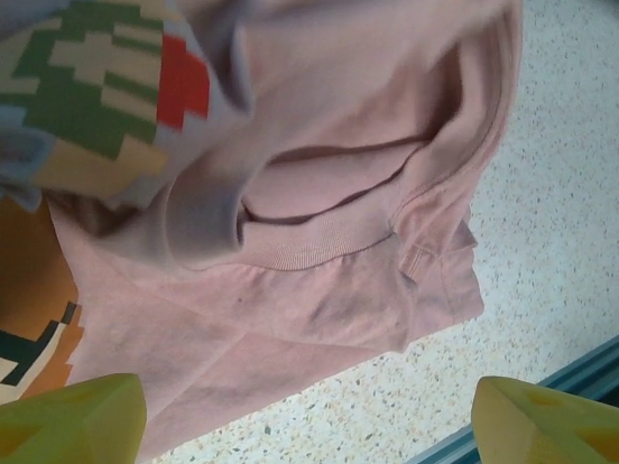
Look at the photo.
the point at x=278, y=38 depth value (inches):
7
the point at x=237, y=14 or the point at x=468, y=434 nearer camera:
point at x=237, y=14
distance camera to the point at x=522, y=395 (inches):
3
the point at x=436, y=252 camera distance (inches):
11
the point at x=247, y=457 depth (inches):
9
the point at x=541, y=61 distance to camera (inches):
13
